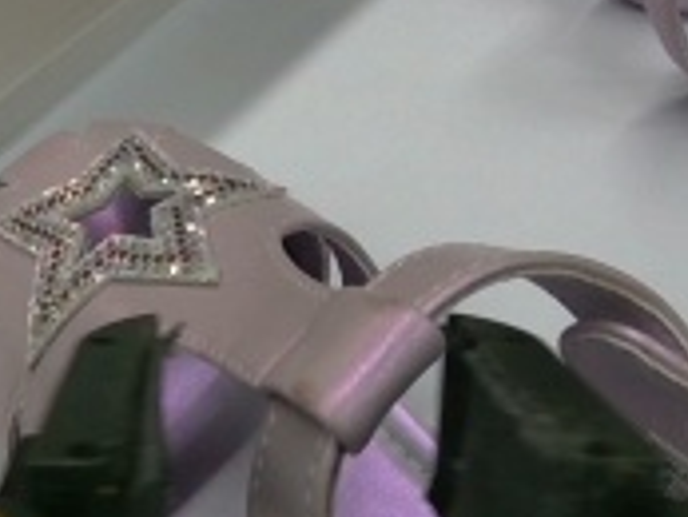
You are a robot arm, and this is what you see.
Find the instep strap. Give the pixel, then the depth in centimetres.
(367,367), 8.7 centimeters

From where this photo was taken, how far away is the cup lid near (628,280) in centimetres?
Cup lid not found.

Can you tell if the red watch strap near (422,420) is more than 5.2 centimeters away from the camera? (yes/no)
No red watch strap in this image.

